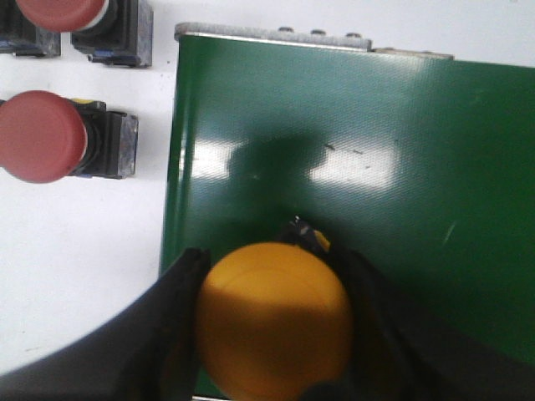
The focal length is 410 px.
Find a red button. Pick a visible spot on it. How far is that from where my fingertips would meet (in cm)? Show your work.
Where the fingertips would meet: at (266, 300), depth ~ 11.6 cm
Red button: at (43, 137), depth ~ 16.7 cm
Forward = object depth - fingertip depth = 16.7 - 11.6 = 5.1 cm
Right of the fingertips ~ -9.0 cm
Down from the fingertips ~ -5.2 cm
Total distance = sqrt(forward**2 + right**2 + down**2) = sqrt(5.1**2 + (-9.0)**2 + (-5.2)**2) = 11.6 cm
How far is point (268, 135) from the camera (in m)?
0.17
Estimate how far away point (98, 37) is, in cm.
19.9
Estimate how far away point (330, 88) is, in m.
0.17
